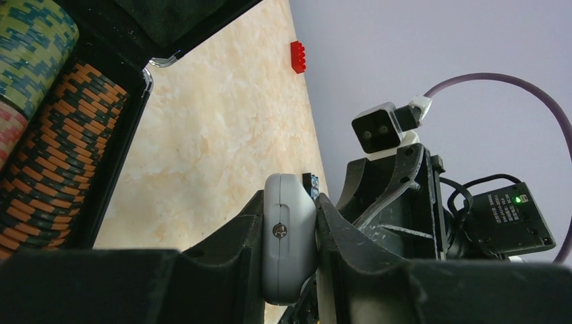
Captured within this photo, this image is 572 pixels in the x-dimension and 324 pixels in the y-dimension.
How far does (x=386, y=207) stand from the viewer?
0.20 metres

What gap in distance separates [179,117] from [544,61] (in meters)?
0.70

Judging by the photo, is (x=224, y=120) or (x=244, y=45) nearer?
(x=224, y=120)

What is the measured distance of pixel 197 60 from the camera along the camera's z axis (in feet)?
1.15

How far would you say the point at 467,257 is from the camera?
27.9cm

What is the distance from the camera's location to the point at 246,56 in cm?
46.3

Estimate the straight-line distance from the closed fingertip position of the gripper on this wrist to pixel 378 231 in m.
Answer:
0.08

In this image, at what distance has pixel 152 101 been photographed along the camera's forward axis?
28.0 cm

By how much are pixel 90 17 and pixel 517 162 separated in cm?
77.5

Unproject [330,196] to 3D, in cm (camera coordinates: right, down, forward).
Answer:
(10.9, 9.4, 80.7)

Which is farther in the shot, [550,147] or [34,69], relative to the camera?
[550,147]

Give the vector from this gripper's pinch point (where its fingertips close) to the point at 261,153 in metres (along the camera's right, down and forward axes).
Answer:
(-0.047, -0.033, 0.313)

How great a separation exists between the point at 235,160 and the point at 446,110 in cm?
52.4

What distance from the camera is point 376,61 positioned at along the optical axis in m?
0.70

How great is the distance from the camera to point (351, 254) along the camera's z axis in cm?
7.6

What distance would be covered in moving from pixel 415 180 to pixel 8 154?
25.8cm

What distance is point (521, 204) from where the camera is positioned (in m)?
0.24

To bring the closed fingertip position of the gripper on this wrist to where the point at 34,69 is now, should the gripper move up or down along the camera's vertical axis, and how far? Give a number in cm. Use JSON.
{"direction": "up", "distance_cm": 6.8}

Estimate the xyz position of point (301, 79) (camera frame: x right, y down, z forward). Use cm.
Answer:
(2.4, -19.5, 68.7)

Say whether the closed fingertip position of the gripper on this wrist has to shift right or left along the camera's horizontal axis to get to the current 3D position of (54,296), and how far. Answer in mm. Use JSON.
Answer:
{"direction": "left", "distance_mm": 25}

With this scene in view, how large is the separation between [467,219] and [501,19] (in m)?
0.54

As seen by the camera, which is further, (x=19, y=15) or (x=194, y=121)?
(x=194, y=121)

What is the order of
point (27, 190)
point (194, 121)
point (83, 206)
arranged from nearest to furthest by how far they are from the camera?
point (27, 190), point (83, 206), point (194, 121)

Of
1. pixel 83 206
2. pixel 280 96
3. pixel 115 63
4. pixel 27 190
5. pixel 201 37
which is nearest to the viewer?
pixel 27 190

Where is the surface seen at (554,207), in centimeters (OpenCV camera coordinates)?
(56.7, 9.8, 62.0)

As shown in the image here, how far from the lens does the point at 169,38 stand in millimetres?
236

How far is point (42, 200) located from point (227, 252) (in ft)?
0.45
